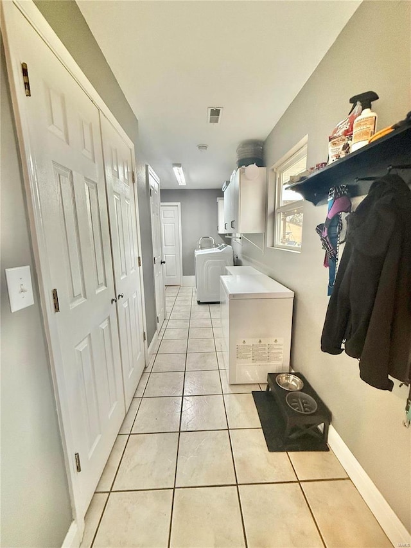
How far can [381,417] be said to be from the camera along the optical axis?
997 mm

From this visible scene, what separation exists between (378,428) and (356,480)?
1.30 feet

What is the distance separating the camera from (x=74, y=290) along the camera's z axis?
968mm

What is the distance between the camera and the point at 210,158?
3.12 metres

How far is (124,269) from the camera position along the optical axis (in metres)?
1.63

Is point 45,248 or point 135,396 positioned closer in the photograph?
point 45,248

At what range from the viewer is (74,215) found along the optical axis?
0.98m

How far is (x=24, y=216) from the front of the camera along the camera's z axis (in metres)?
0.70

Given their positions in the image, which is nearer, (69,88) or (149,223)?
(69,88)

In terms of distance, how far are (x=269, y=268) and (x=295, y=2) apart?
6.50ft

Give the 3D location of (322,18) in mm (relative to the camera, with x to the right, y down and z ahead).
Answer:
(628, -1370, 1121)

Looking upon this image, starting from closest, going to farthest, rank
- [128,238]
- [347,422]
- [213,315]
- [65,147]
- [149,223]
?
[65,147] → [347,422] → [128,238] → [149,223] → [213,315]

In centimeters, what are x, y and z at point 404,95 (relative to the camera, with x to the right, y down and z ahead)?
(81, -73, 85)

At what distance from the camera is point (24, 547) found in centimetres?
67

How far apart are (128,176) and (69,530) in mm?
2110

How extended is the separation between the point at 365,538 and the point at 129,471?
47.2 inches

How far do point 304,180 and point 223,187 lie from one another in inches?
107

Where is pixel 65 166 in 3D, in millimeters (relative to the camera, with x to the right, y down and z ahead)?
(-607, -466, 909)

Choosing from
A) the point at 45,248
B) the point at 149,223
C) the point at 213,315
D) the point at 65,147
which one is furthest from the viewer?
the point at 213,315

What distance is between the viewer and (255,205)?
2.56 meters

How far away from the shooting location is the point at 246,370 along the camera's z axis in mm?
1881

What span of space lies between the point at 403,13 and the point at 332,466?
2229 millimetres
